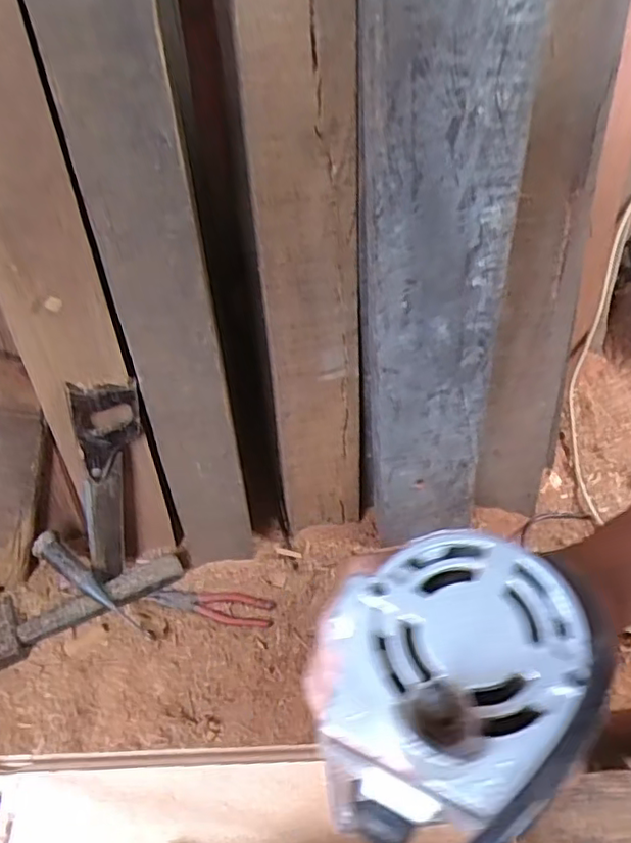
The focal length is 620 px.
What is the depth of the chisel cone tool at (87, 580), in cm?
97.0
